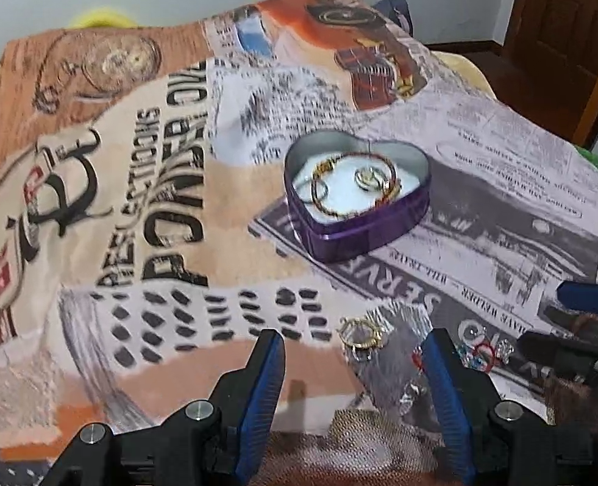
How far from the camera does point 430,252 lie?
222mm

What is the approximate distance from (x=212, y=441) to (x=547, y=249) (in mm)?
229

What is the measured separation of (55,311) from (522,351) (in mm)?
234

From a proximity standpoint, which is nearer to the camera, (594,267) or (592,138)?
(594,267)

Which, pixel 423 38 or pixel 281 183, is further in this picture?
pixel 423 38

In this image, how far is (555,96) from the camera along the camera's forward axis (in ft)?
5.057

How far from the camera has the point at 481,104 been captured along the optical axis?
349mm

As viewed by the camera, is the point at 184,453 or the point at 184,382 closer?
the point at 184,453

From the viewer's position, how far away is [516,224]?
8.97 inches

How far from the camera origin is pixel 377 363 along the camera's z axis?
0.589 ft

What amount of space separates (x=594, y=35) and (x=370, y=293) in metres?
1.938

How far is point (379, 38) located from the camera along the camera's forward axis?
550mm

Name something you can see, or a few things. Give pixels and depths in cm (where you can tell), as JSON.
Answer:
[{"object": "purple heart-shaped tin", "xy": [355, 212], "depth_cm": 22.2}, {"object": "bedspread", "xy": [141, 230], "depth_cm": 22.2}, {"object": "gold ring", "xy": [363, 331]}]

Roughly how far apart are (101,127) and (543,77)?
6.962 feet

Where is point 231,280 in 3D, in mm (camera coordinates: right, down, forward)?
(-40, 22, 219)

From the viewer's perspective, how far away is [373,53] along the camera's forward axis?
1.635 feet

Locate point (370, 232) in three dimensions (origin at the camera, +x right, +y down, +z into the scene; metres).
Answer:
(0.042, -0.006, 0.221)

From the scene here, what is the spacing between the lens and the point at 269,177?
28.3 cm
